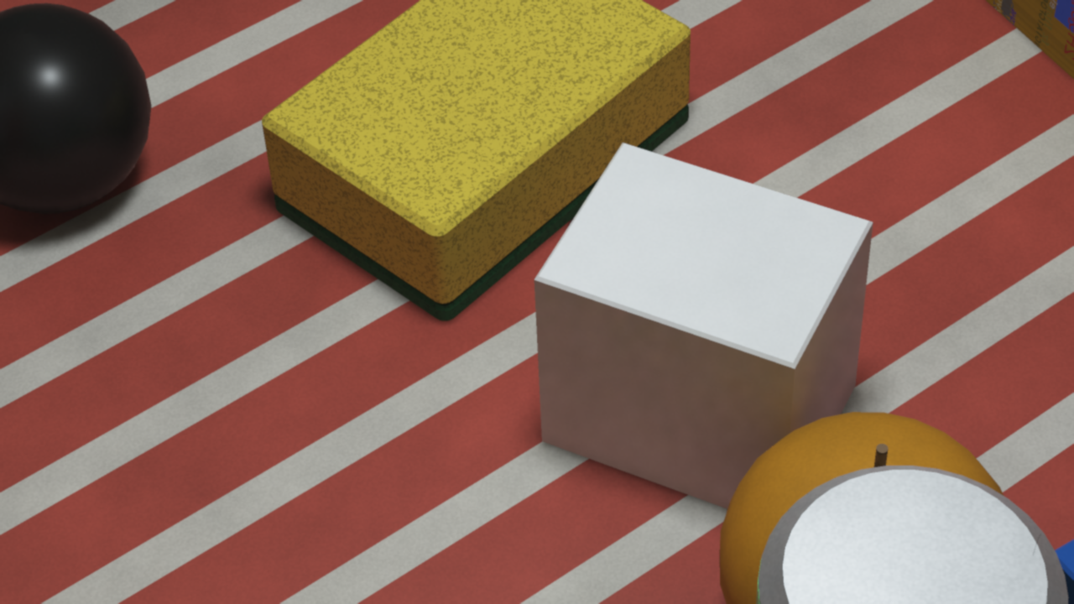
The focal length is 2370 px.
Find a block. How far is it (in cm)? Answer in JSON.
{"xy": [696, 322], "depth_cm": 53.9}
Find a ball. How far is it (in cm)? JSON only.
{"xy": [66, 108], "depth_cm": 61.5}
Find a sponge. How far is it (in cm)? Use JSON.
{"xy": [472, 134], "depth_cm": 61.9}
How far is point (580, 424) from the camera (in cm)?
58.3
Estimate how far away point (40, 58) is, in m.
0.616
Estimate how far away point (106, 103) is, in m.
0.622
